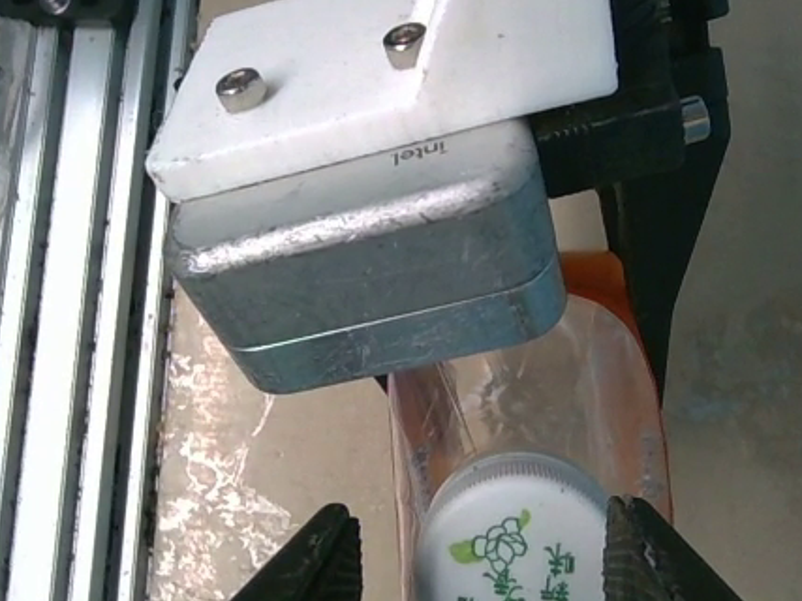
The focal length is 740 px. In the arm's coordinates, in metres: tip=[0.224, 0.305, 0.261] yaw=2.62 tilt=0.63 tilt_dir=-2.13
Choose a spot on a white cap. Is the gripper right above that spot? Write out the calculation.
White cap: pixel (513, 590)
Going straight down, the gripper lands at: (482, 537)
Gap right in the image ~ 0.004 m
Gap up in the image ~ -0.007 m
Image right, in the arm's axes = (cos(yaw), sin(yaw)) = (cos(2.62), sin(2.62)) = (-0.867, 0.498)
Image up, in the arm's axes = (-sin(yaw), cos(yaw)) = (-0.498, -0.867)
Move = gap right * image right + gap up * image up = 0.004 * (-0.867, 0.498) + (-0.007) * (-0.498, -0.867) = (0.000, 0.008) m
New position = tip + move = (0.224, 0.305) + (0.000, 0.008) = (0.224, 0.313) m
Distance to move = sqrt(0.000**2 + 0.008**2) = 0.008 m
Lined up (within 0.02 m)? 0.008 < 0.02, so yes
